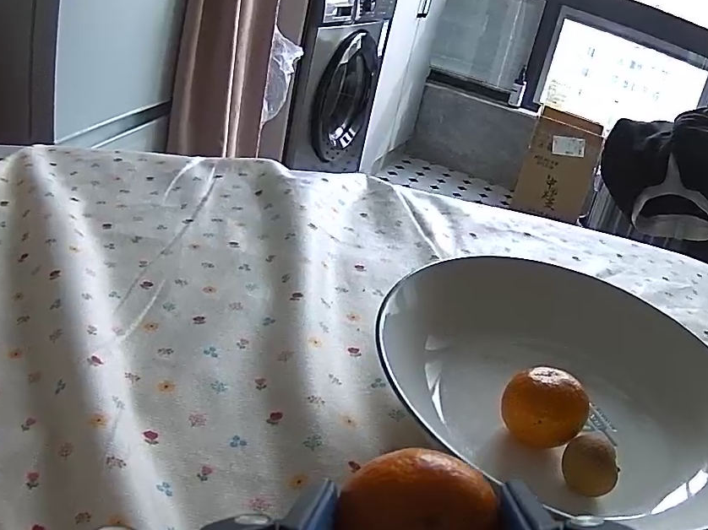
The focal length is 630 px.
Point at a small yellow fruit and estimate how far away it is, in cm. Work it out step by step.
Position in the image: (590, 472)
Opposite edges: (590, 432), (590, 496)
Span in the image = 496 - 432 = 64 px
Physical span ~ 2.8 cm
Distance = focal length * physical span / span in the image = 630 * 2.8 / 64 = 27.6 cm
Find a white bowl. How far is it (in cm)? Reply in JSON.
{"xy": [464, 323], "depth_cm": 33.8}
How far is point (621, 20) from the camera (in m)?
2.41
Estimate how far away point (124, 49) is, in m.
0.90
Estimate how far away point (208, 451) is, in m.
0.25
